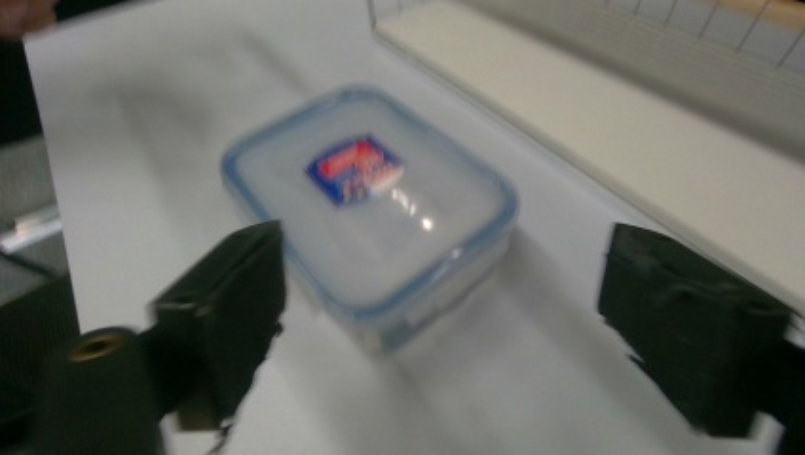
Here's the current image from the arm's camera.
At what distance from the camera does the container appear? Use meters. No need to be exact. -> 0.17 m.
